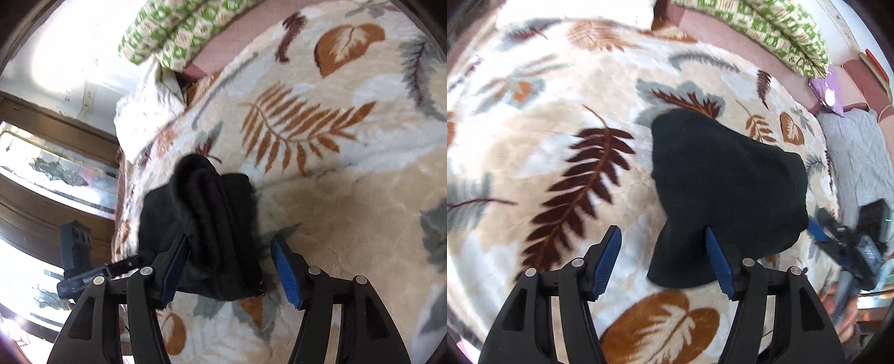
the black pants at x=726, y=182 further than 20 cm from cam
=> no
Estimate the camera's range to the leaf-patterned blanket at x=558, y=118. No need to be exact.
=> 14 cm
Please verify whether the lens is less than 7 cm from the point at x=570, y=171.
=> no
Determine whether the point at x=553, y=129 is positioned farther from the camera than the point at x=697, y=262.
=> yes
Compare the depth of the point at x=641, y=172 and the point at x=559, y=267. Which is farther?
=> the point at x=641, y=172
